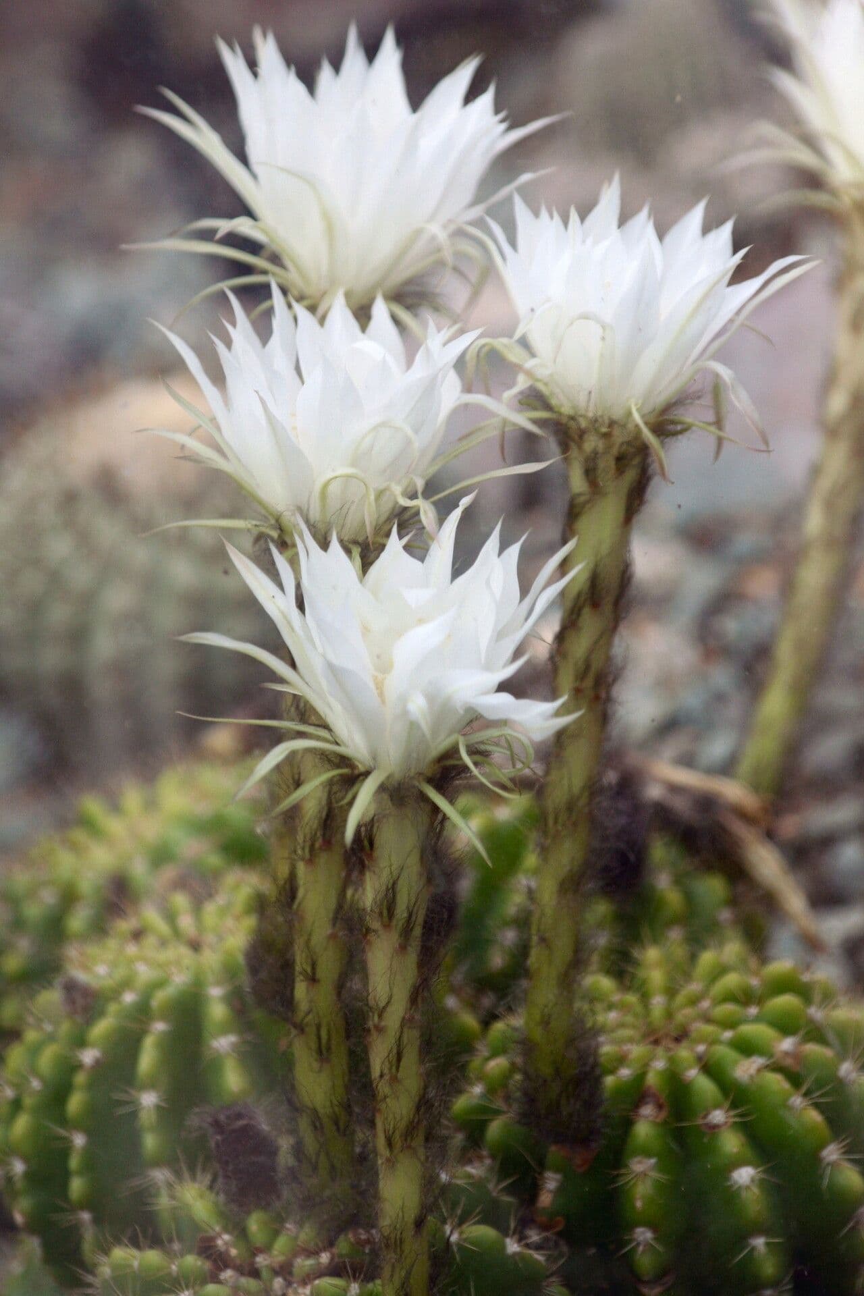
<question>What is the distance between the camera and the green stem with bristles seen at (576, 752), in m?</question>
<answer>The depth is 0.373 meters.</answer>
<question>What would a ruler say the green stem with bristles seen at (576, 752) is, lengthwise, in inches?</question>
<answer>Around 6.0 inches, longest side.</answer>
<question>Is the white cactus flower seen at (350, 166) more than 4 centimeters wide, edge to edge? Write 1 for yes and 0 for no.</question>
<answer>1</answer>
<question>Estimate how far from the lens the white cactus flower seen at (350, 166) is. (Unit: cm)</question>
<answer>That's 37.8 centimeters.</answer>
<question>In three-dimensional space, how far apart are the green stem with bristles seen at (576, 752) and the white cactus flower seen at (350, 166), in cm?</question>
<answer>My estimate is 13.9 centimeters.</answer>
